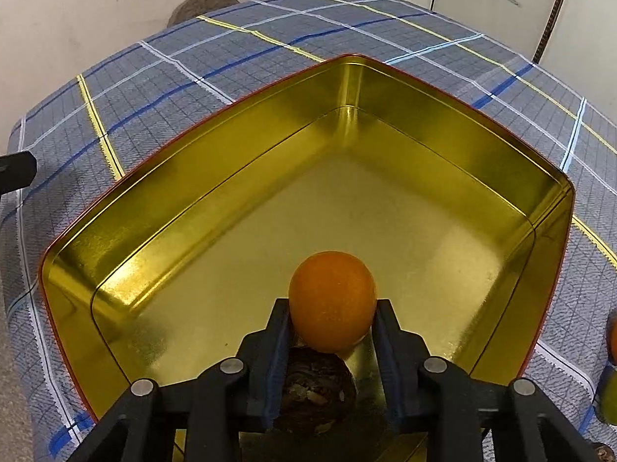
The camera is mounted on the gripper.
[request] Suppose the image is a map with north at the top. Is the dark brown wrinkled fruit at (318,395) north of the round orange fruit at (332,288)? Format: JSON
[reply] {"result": "no"}
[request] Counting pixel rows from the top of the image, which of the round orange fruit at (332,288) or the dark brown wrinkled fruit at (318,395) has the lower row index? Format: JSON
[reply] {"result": "the round orange fruit"}
